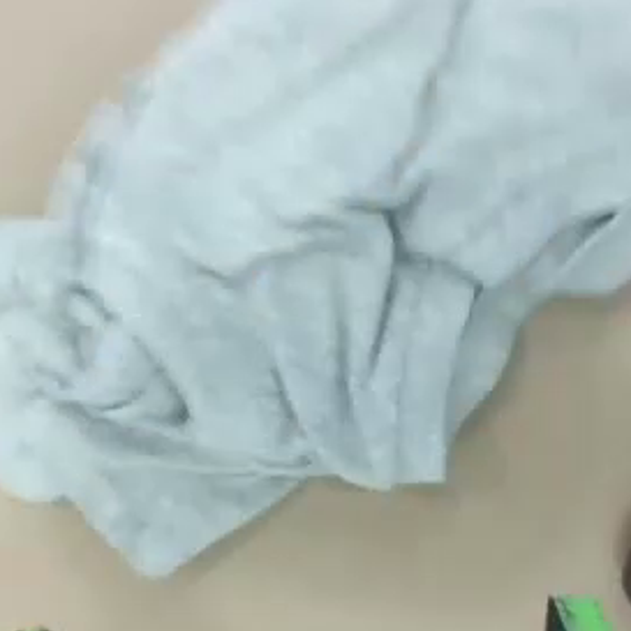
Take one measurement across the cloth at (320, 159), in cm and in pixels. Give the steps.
Real size ≈ 16.1 cm
Opposite edges: (193, 31), (508, 350)
Size in the image = √((508 − 193)² + (350 − 31)²) = 448 px
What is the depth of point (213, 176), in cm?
27.6
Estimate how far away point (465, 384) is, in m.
0.306
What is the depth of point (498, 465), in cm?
33.1
